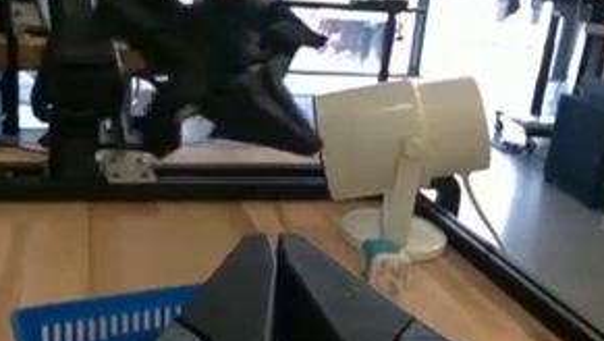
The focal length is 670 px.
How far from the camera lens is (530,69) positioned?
4.165 meters

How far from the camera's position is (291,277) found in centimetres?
9.0

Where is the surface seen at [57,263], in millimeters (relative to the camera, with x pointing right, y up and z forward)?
(-209, -79, 556)

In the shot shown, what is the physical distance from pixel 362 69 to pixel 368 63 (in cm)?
5.6

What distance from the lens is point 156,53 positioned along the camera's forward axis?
501 millimetres

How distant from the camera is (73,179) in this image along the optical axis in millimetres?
687

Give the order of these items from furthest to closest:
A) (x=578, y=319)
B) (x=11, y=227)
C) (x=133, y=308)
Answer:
(x=11, y=227)
(x=578, y=319)
(x=133, y=308)

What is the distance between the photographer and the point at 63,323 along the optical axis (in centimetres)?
39.1

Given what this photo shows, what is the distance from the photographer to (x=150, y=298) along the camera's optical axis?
0.418 m

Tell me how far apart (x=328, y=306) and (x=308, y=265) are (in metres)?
0.013

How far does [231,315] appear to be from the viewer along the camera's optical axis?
76mm

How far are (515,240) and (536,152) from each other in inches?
50.09

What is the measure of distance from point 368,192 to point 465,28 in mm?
4134

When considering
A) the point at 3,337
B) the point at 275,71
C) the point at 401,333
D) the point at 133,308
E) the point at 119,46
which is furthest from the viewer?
the point at 119,46

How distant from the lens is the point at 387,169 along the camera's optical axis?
0.630 m

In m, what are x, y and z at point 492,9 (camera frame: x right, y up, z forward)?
(1.213, 1.039, 4.497)

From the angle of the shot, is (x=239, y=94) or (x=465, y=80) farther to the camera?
(x=465, y=80)

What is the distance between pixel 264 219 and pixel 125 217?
142 mm

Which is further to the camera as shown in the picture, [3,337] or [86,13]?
[86,13]

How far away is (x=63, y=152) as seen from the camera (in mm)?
678

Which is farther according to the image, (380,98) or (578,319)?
(380,98)

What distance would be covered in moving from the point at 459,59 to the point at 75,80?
4171 mm

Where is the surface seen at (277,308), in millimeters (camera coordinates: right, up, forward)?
(-3, -17, 86)
